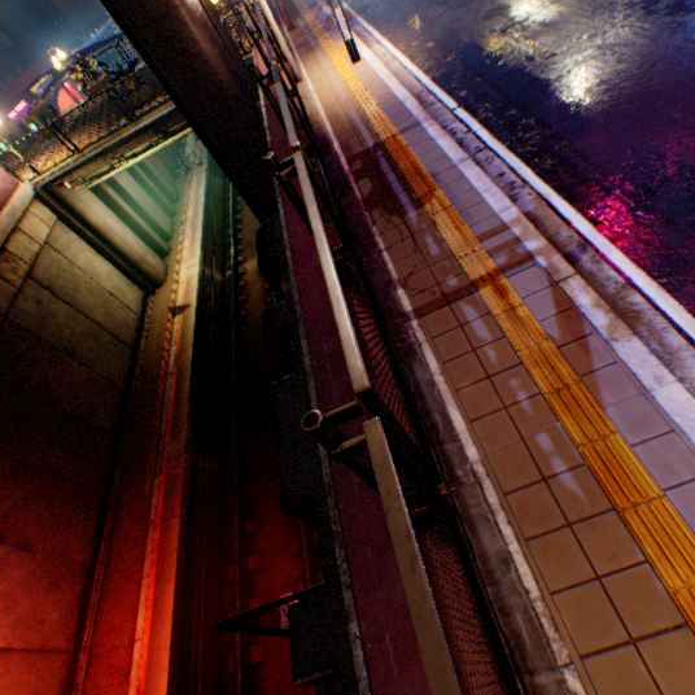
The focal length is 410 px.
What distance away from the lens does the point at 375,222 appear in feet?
19.5

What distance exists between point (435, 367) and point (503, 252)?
1.65m

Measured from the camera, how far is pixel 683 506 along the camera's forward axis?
9.09ft

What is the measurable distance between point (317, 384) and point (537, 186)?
4166mm

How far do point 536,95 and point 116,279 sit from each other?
57.4ft

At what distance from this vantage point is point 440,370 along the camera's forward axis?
13.6ft

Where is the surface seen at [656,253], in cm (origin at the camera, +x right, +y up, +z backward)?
(317, 97, -408)

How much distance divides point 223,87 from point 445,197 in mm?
8982

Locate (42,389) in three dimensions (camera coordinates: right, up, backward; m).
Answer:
(-9.13, -1.22, -12.89)

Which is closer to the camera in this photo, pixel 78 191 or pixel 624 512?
pixel 624 512

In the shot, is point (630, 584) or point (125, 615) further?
point (125, 615)

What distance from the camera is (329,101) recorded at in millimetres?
9157

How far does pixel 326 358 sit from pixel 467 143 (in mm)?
4984

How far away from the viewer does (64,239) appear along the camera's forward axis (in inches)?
639

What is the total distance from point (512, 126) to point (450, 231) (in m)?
2.58

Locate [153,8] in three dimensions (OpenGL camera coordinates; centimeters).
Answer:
(-464, 817, -979)

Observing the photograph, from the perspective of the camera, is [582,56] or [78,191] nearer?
[582,56]

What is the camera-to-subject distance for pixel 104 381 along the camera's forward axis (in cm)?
1523

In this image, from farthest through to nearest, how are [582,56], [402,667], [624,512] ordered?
[582,56] → [624,512] → [402,667]

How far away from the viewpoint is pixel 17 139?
1909 cm

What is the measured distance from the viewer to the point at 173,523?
39.8ft

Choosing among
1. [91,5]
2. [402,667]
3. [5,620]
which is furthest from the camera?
[91,5]

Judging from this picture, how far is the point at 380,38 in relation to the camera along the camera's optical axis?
35.5 ft
